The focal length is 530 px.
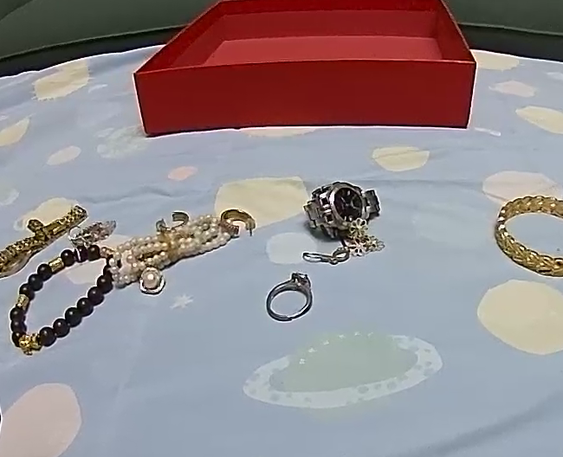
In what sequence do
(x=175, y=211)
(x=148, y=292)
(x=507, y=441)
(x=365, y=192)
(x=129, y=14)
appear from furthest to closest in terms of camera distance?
(x=129, y=14) > (x=175, y=211) > (x=365, y=192) > (x=148, y=292) > (x=507, y=441)

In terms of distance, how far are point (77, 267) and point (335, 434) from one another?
6.82 inches

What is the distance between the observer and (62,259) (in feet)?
0.907

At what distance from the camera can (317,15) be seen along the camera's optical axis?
550 millimetres

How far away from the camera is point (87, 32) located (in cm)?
112.1

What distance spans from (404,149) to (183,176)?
0.466ft

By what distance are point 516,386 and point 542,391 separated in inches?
0.41

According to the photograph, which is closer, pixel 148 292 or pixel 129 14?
pixel 148 292

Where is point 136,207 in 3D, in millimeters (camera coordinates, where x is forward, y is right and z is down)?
(316, -88, -15)

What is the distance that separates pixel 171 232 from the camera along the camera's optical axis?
26.7 cm

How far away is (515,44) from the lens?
36.68 inches

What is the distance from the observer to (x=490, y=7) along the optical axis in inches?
36.02

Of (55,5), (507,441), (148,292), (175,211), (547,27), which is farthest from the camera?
(55,5)

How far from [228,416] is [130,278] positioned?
10.0 centimetres

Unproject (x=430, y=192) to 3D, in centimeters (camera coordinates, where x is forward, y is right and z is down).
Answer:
(29.1, 8.3, -2.1)

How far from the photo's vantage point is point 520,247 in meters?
0.234

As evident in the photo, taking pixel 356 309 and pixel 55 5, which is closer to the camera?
pixel 356 309

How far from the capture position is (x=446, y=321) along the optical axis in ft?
0.690

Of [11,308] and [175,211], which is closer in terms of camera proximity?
[11,308]

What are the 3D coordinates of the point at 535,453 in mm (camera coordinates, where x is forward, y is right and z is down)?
(154, 84, 76)

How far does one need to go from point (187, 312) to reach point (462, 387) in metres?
0.124

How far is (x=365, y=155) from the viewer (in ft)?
1.091

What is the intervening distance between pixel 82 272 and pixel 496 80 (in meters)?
0.367
